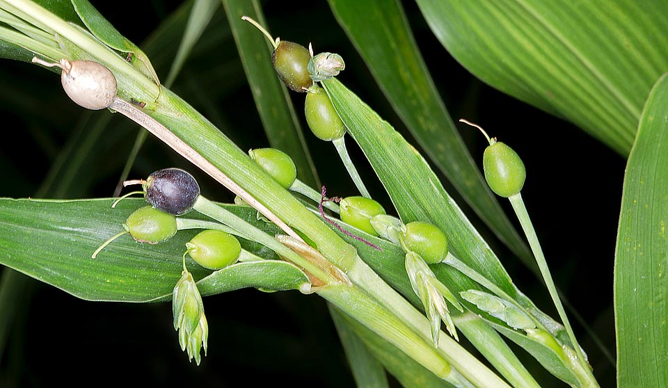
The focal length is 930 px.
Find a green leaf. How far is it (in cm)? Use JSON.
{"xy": [415, 183], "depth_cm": 16.6}
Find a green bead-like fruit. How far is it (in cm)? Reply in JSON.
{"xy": [503, 170], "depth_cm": 16.1}
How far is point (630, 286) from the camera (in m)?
0.175
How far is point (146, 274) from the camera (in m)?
0.162
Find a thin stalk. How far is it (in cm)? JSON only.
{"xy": [261, 238], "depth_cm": 15.1}
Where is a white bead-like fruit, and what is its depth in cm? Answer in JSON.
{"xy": [88, 83], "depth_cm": 13.7}
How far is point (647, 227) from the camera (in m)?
0.175
